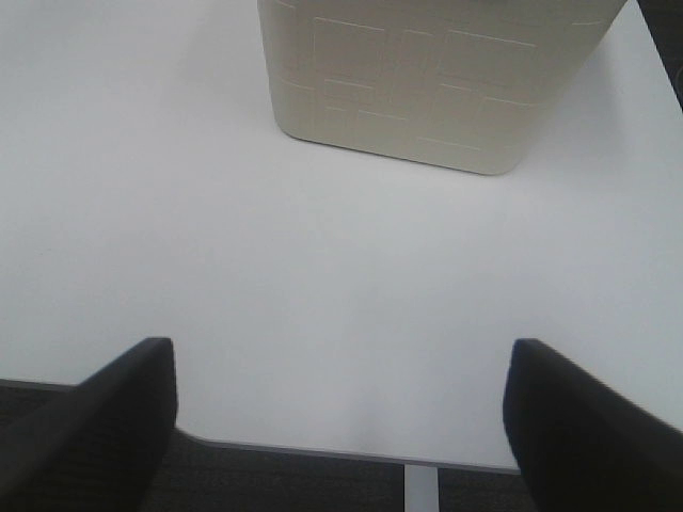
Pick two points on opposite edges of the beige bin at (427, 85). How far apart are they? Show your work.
Physical size ~ 17.9 cm
Edge pixels: (269, 88), (564, 88)
Size in the image = 564 - 269 = 295 px
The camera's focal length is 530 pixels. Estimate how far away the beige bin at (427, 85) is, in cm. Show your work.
Distance = focal length * physical size / size in the image = 530 * 17.9 / 295 = 32.2 cm
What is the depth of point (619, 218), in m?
0.38
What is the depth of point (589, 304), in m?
0.33
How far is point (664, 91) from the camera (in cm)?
46.7
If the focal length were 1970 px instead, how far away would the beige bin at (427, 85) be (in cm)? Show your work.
Distance = focal length * physical size / size in the image = 1970 * 17.9 / 295 = 119.5 cm
